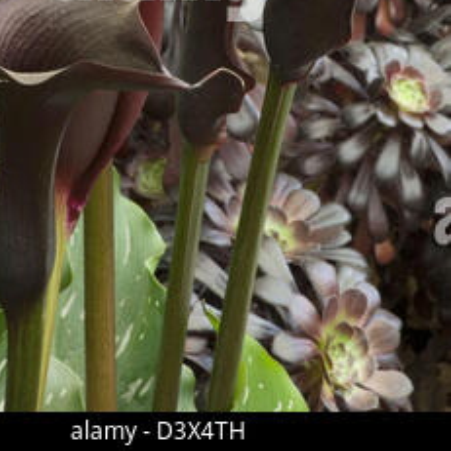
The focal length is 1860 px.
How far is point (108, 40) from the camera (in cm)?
44.6
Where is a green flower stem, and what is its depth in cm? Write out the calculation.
Pixel: (248, 243)
Edge pixels: (217, 410), (272, 71)
Size in pixels = sqrt((272 - 217)^2 + (410 - 71)^2) = 343 px
Real size ≈ 10.1 cm
Distance from the camera = focal length * real size / size in pixels = 1860 * 10.1 / 343 = 54.8 cm
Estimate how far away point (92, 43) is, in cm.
44.8
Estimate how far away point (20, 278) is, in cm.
46.8
